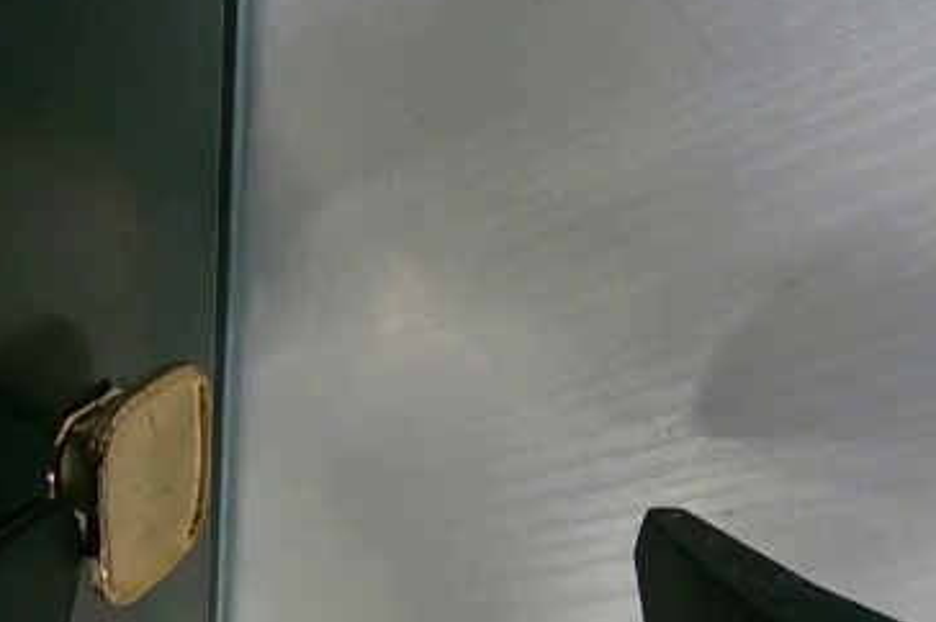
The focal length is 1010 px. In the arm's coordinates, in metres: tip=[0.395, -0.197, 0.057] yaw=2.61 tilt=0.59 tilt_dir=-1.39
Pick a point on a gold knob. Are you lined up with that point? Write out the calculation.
Gold knob: pixel (147, 481)
Where the gripper would land: (446, 426)
Gap right in the picture ≈ -0.036 m
Gap up in the picture ≈ 0.000 m
Picture right, in the arm's axes = (cos(yaw), sin(yaw)) = (cos(2.61), sin(2.61)) = (-0.862, 0.507)
Picture up, in the arm's axes = (-sin(yaw), cos(yaw)) = (-0.507, -0.862)
Move = gap right × picture right + gap up × picture up = -0.036 × (-0.862, 0.507) + 0.000 × (-0.507, -0.862) = (0.031, -0.018) m
New position = tip + move = (0.395, -0.197) + (0.031, -0.018) = (0.426, -0.215) m
Length of the move = √(0.031² + (-0.018)²) = 0.036 m
Lined up (within 0.02 m)? 0.036 ≥ 0.02, so no
